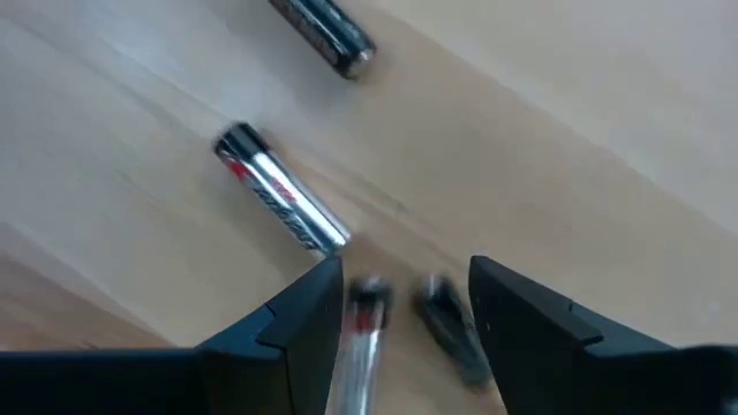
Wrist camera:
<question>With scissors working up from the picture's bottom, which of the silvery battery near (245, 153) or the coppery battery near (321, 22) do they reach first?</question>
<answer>The silvery battery.</answer>
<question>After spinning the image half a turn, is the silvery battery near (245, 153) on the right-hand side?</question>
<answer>Yes.</answer>
